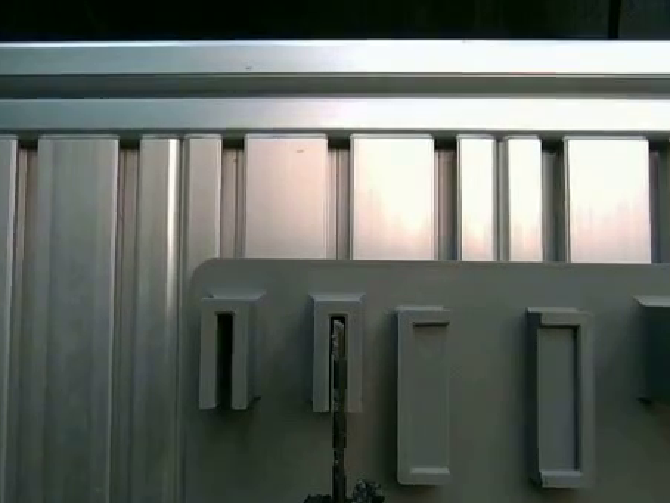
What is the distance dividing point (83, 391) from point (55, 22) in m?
1.061

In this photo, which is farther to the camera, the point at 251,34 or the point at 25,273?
the point at 251,34

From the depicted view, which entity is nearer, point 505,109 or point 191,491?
point 191,491

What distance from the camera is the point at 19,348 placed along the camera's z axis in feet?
0.685

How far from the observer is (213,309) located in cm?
18.6

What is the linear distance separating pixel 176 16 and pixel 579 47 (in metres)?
0.980

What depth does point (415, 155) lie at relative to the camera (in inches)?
8.70

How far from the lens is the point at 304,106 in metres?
0.220

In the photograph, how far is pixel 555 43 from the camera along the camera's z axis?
226 mm

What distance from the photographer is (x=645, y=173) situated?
0.224 m

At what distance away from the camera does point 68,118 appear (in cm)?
21.7

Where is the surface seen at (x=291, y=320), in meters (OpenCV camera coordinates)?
(-0.016, 0.025, 0.208)

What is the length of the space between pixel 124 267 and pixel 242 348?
63 millimetres

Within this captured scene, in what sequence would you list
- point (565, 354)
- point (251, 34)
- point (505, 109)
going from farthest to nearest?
1. point (251, 34)
2. point (505, 109)
3. point (565, 354)

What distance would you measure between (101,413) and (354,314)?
0.102m

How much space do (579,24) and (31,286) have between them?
3.636 feet

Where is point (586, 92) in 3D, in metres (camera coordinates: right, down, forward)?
(0.095, -0.060, 0.229)

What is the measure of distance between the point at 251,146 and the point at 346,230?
0.047 meters

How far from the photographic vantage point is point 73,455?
20.6 cm

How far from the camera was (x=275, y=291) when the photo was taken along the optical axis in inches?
8.23

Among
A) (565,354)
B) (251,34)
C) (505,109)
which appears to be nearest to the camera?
(565,354)

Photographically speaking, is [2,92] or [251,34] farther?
[251,34]

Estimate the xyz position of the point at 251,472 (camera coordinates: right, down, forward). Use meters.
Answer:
(-0.030, 0.079, 0.204)
